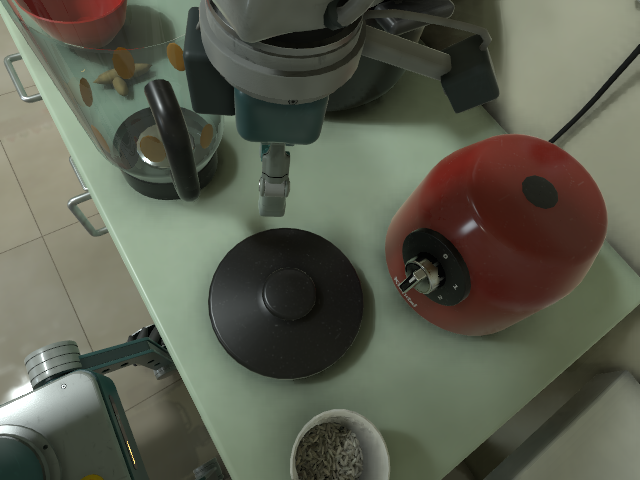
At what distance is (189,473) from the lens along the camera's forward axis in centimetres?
106.2

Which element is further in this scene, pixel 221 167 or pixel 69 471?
pixel 69 471

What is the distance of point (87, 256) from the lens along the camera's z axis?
4.124 ft

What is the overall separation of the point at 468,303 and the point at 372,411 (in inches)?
5.24

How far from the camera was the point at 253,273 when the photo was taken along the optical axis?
15.30 inches

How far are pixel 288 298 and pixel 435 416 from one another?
17.8 centimetres

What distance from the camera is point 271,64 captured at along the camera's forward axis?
0.506 feet

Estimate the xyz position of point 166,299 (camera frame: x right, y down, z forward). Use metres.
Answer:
(-0.147, 0.057, 0.391)

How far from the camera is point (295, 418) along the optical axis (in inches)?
14.36

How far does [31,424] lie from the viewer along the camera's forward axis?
2.195ft

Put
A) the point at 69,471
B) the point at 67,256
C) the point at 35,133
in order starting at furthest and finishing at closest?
the point at 35,133 > the point at 67,256 > the point at 69,471

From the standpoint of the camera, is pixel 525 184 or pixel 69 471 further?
pixel 69 471

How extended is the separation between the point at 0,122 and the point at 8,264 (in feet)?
1.779

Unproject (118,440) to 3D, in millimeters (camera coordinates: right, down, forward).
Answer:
(-339, 338, 689)

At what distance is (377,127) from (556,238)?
0.279 meters

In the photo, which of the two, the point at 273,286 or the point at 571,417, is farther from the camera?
the point at 571,417

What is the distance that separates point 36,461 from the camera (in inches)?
24.67

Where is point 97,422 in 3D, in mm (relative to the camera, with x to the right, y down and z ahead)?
(-372, 305, 684)

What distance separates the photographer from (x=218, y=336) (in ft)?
1.187

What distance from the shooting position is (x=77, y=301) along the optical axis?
119.7cm

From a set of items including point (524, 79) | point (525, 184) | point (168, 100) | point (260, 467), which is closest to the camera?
point (168, 100)

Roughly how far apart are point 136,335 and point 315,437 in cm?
90.3

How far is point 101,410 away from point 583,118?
82.7 cm
